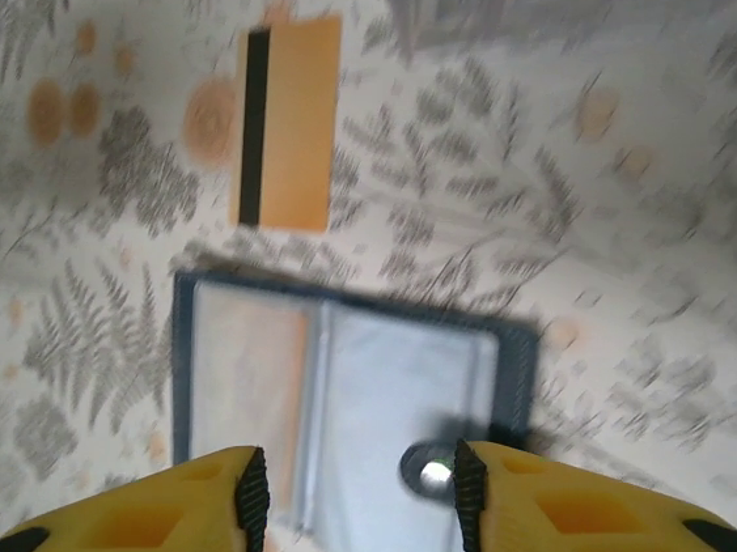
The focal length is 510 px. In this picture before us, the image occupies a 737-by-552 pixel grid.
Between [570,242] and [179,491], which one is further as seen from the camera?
[570,242]

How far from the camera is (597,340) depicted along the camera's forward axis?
157mm

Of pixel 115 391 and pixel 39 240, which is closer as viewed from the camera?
pixel 115 391

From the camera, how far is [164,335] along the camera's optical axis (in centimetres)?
25.7

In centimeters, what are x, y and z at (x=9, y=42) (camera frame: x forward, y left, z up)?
(31.9, 23.2, 15.1)

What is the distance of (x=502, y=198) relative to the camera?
169 millimetres

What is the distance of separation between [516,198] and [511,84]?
3.7cm

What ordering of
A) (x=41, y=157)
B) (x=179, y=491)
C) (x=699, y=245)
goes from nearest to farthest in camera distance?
(x=179, y=491) → (x=699, y=245) → (x=41, y=157)

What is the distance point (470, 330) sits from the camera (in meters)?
0.169

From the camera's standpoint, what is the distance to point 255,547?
0.085 meters

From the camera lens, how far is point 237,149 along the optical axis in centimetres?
22.6

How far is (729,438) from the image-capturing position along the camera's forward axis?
0.142m

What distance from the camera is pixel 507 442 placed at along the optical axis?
0.165 meters

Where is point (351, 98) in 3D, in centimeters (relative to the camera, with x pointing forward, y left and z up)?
(19.6, 0.7, 6.8)

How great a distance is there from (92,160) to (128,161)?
1.33 inches

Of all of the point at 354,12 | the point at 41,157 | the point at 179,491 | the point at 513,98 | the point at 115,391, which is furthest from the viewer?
the point at 41,157

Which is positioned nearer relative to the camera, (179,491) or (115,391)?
(179,491)

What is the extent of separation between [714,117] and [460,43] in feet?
0.262

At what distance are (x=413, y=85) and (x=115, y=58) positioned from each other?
17.8 cm

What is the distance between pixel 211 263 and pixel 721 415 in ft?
0.658

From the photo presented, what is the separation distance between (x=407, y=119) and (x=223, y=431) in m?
0.153

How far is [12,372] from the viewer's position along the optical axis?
1.107 feet

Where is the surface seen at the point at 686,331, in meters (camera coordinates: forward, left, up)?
(0.145, -0.090, -0.016)
